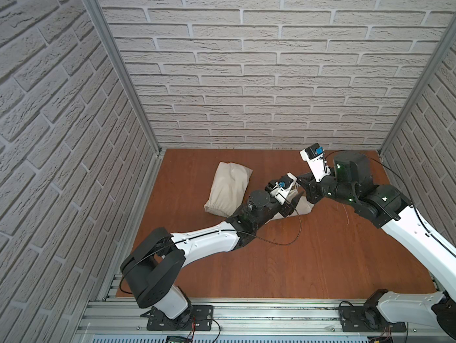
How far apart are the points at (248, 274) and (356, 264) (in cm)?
39.9
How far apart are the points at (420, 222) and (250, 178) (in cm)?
74.5
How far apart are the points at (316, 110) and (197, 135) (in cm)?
59.2
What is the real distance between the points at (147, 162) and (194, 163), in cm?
24.1
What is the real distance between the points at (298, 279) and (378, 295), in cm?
25.8
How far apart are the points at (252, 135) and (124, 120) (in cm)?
57.0
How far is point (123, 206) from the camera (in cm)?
97.3
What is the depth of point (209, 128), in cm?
116.9
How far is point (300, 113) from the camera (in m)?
1.100
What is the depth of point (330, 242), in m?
0.920
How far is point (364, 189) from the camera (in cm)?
51.2
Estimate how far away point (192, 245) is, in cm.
49.5
